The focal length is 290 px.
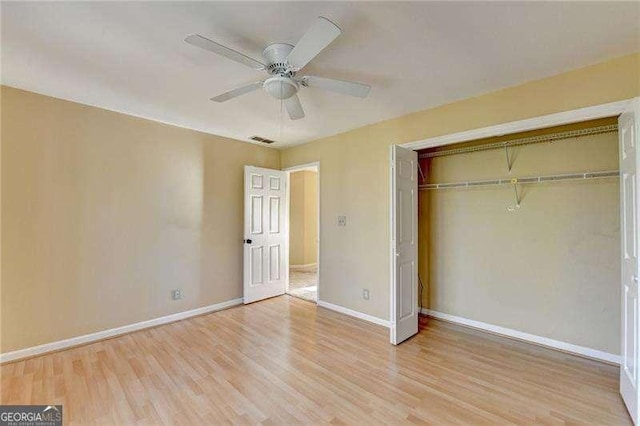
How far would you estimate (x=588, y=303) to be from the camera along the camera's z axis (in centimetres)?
271

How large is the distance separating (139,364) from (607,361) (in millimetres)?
4152

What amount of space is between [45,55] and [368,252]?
348 centimetres

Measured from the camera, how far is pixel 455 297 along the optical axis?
359 centimetres

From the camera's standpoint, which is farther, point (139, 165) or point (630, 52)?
point (139, 165)

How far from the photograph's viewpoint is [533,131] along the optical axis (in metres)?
3.04

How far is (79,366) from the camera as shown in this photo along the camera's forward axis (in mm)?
2561

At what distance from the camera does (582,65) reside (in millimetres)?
2236

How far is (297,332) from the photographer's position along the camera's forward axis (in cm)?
333

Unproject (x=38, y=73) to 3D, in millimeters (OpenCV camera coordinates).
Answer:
(-2299, -1139, 2391)

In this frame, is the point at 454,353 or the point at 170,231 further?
the point at 170,231

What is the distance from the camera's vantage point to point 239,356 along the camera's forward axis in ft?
9.06

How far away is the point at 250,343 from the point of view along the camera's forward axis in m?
3.04

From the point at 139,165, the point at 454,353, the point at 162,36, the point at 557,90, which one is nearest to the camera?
the point at 162,36

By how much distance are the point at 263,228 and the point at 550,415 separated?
3.72 meters

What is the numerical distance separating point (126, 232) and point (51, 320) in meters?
1.04

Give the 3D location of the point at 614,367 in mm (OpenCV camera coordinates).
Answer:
(2523, 1324, 2508)

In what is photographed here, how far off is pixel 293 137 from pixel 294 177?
3080 mm

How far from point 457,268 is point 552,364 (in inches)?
49.2

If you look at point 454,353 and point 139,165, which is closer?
point 454,353

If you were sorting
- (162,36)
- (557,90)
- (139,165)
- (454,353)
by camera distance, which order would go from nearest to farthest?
(162,36)
(557,90)
(454,353)
(139,165)

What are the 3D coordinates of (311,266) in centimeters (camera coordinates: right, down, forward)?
(-21, 134, 733)

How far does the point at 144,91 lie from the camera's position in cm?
271
